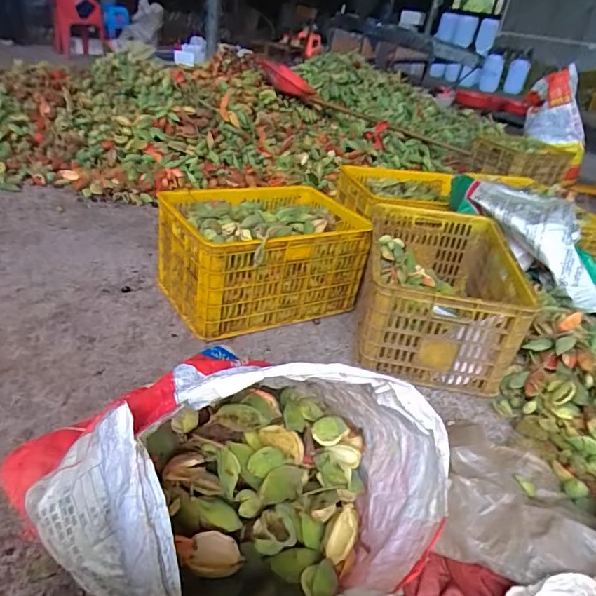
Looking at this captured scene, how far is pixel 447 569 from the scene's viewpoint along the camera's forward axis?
34.83 inches

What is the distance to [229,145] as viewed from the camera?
2.748m

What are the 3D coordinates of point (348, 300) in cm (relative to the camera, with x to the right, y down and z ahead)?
(17.4, 0.9, 171.0)

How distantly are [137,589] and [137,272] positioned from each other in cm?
141.3

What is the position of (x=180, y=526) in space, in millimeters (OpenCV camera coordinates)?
(-159, 309, 649)

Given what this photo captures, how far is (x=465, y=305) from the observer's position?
4.154ft

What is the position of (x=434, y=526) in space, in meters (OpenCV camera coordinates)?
(0.165, 0.278, 0.591)

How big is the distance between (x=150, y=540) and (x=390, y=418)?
0.394 m

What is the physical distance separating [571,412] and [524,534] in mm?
539

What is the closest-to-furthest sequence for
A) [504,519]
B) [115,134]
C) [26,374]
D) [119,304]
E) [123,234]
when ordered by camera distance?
[504,519]
[26,374]
[119,304]
[123,234]
[115,134]

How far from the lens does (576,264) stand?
1.648m

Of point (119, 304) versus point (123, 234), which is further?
point (123, 234)

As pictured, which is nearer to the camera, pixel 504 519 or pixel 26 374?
pixel 504 519

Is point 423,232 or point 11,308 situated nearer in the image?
point 11,308

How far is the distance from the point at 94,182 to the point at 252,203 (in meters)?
1.221

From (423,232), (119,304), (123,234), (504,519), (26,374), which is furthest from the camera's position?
(123,234)

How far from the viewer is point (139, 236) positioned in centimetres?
214.6

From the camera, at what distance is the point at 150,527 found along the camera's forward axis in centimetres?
51.2

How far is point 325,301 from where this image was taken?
5.406ft

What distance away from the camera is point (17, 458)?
0.861 m

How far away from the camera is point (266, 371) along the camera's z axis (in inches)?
24.17

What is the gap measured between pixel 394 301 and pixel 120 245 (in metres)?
1.203

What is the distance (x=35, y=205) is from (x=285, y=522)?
2.086 m
